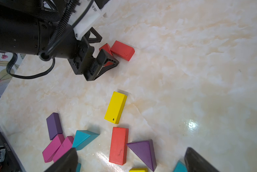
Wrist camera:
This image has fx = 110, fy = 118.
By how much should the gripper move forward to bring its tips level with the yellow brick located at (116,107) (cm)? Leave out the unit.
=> 13.5
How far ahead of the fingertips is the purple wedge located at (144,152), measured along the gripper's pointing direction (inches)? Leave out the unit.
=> 2.2
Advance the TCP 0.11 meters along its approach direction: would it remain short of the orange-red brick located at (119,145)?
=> no
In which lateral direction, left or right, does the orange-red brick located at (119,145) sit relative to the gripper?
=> left
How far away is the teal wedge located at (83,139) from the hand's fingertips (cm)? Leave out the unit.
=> 17.0
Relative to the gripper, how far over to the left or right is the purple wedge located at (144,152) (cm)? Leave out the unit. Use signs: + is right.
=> 2.1
